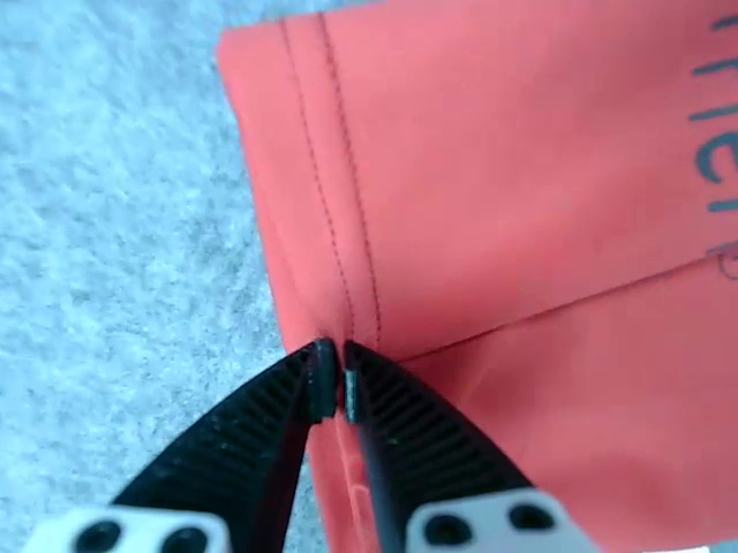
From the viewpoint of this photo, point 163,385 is 13.1 cm away.
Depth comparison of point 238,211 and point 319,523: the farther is point 319,523.
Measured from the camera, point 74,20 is 10.3 cm away.
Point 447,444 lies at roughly 9.2 cm from the camera.
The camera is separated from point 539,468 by 13.2 cm.
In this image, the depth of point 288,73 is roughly 10.8 cm.
